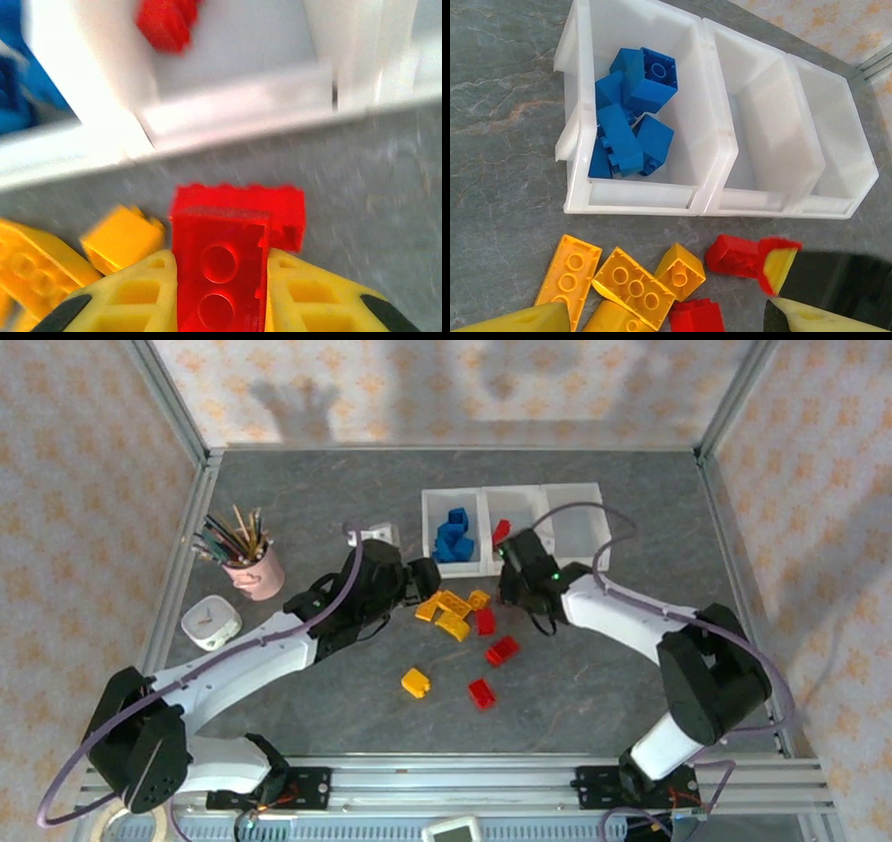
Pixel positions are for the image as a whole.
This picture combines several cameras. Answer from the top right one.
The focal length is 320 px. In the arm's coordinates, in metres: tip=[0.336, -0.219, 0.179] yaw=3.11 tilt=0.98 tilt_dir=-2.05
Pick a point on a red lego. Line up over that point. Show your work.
Red lego: at (735, 254)
Where the gripper would land: (539, 326)
Gap right in the picture ≈ 0.155 m
Gap up in the picture ≈ 0.060 m
Picture right, in the arm's axes = (cos(yaw), sin(yaw)) = (cos(3.11), sin(3.11)) = (-1.000, 0.032)
Picture up, in the arm's axes = (-sin(yaw), cos(yaw)) = (-0.032, -1.000)
Move = gap right × picture right + gap up × picture up = 0.155 × (-1.000, 0.032) + 0.060 × (-0.032, -1.000) = (-0.157, -0.055) m
Goal = tip + move = (0.336, -0.219) + (-0.157, -0.055) = (0.179, -0.274) m
Distance to move = √((-0.157)² + (-0.055)²) = 0.166 m
Lined up before moving (within 0.02 m)? 0.166 ≥ 0.02, so no
